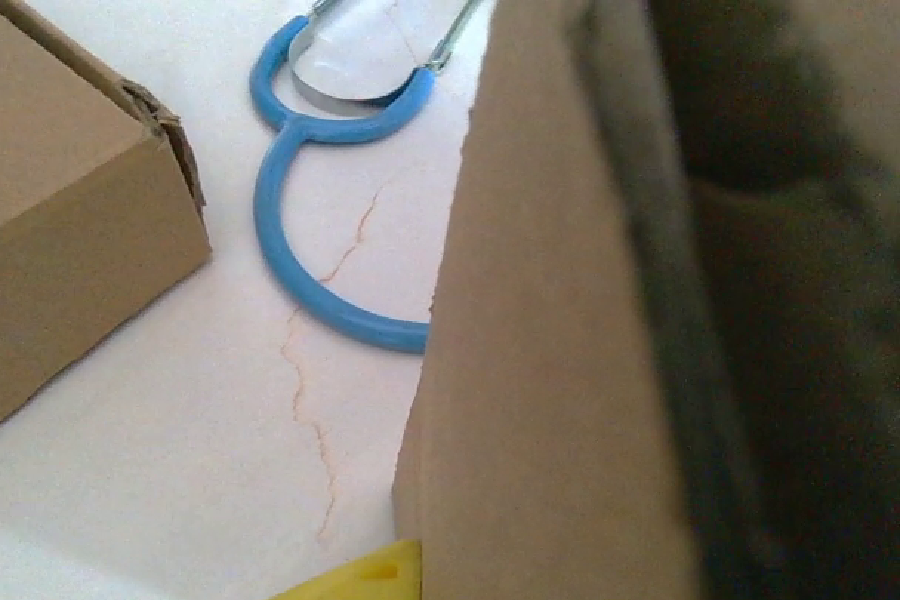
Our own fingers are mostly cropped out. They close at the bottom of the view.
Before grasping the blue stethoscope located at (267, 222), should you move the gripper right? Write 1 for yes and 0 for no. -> 0
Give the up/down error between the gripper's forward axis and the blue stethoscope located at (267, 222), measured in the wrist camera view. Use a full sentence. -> Measured in the wrist cam image, the blue stethoscope located at (267, 222)'s vertical distance from the end effector's aim line is 2.8 centimeters up.
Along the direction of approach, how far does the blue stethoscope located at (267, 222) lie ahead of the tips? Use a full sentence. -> In the pointing direction, the distance still to close between the jaws and the blue stethoscope located at (267, 222) is 12.3 centimeters.
